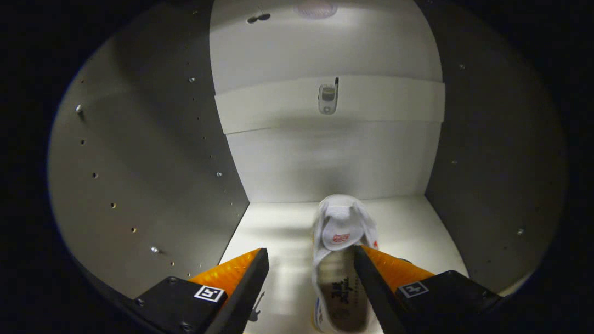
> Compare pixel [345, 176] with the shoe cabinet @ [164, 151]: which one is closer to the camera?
The shoe cabinet @ [164, 151].
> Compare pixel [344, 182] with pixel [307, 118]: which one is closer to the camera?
Pixel [307, 118].
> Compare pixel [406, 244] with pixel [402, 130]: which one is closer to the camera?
Pixel [406, 244].
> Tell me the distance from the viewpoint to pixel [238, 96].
Approximately 9.4 inches.
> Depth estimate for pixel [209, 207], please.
It's roughly 8.7 inches from the lens.
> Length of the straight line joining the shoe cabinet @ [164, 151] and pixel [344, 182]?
Best guess: 10.6 inches.
